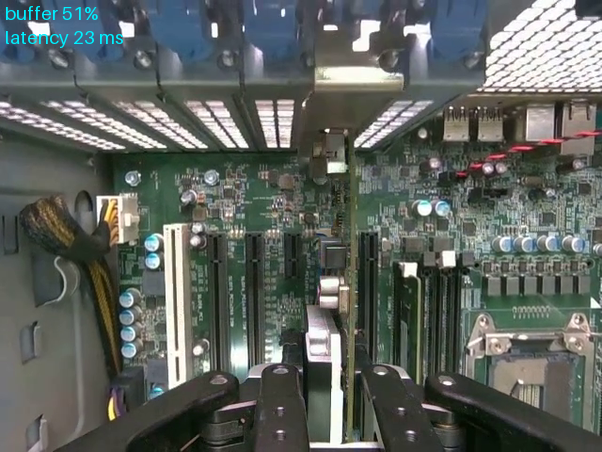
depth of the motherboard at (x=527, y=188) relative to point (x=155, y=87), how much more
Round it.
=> roughly 4 inches
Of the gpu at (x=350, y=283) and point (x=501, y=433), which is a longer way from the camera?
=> the gpu at (x=350, y=283)
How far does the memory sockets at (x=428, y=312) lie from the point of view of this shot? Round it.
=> roughly 8 inches
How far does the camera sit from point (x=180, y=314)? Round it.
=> roughly 7 inches
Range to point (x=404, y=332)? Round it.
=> roughly 8 inches
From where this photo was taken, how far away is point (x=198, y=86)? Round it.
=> roughly 4 inches
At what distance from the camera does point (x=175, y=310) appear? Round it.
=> roughly 8 inches
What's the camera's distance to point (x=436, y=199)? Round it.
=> roughly 8 inches
